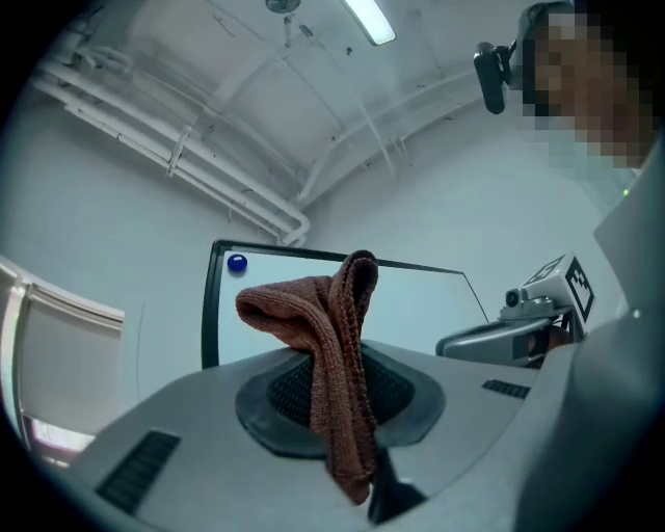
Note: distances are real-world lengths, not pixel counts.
**What's the as-the-crow-flies distance from the spot at pixel (219,214) to the spot at pixel (320,188)?**
About 1.25 m

**What's the as-the-crow-flies distance from the spot at pixel (231,264) to the spot at pixel (353,135)?**
About 2.10 m

**What's the as-the-crow-flies distance from the spot at pixel (364,127) to the spot at pixel (405,276)?**
About 1.99 m

**Range to the spot at pixel (219,214)?**
About 1.22 m

